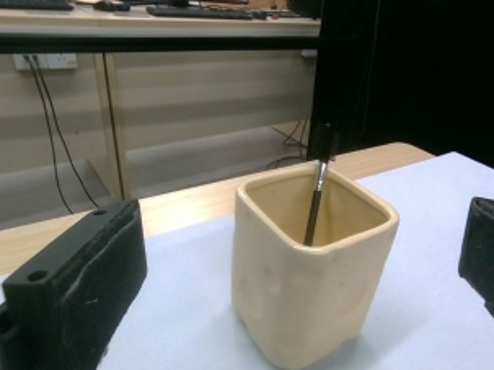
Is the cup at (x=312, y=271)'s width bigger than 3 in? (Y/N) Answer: Y
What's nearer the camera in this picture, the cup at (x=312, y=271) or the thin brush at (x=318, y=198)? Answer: It looks like the cup is nearer.
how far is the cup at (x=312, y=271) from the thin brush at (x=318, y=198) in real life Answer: It's about 78 mm.
